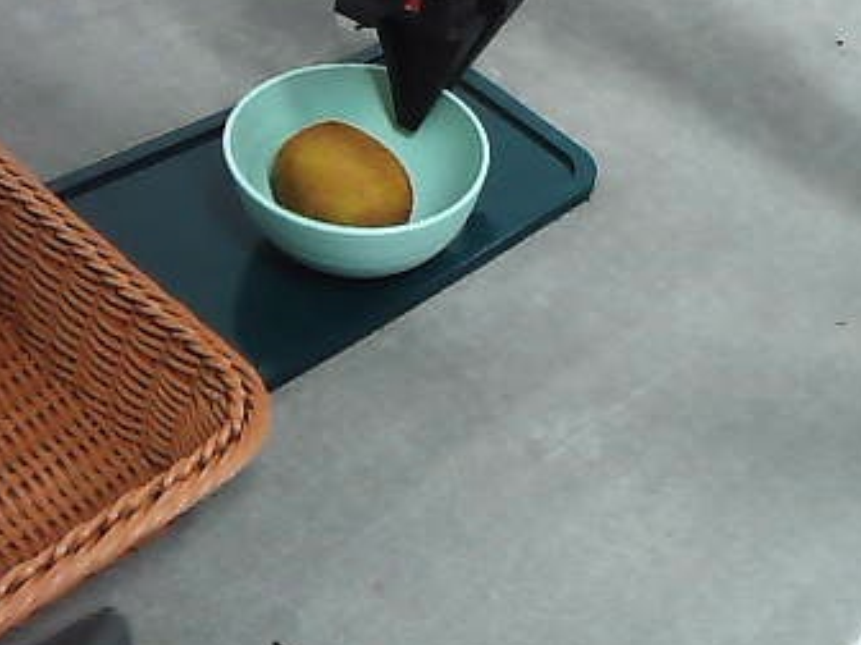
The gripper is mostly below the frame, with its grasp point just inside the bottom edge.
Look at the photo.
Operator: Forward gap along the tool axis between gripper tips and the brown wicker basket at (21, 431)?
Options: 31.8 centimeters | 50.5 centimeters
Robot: 31.8 centimeters
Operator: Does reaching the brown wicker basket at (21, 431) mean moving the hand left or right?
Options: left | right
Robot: left
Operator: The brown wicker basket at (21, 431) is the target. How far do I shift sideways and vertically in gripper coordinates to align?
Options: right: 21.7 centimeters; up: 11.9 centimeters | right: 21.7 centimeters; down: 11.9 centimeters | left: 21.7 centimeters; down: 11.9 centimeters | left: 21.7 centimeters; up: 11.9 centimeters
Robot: left: 21.7 centimeters; down: 11.9 centimeters
